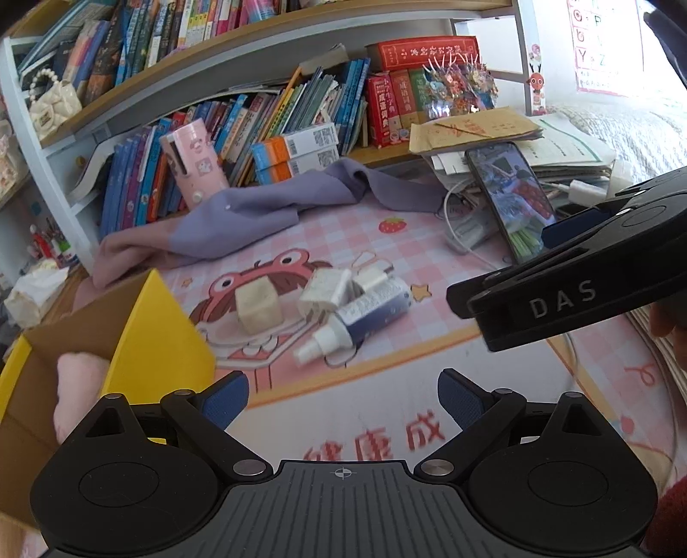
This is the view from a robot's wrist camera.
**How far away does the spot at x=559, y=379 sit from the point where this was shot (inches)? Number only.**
8.0

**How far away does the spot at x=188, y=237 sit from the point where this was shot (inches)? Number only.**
16.5

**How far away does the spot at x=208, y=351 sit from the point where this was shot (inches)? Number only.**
11.4

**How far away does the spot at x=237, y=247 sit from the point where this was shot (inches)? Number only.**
17.6

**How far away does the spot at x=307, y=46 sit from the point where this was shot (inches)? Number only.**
20.1

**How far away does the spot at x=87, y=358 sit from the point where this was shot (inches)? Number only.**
9.4

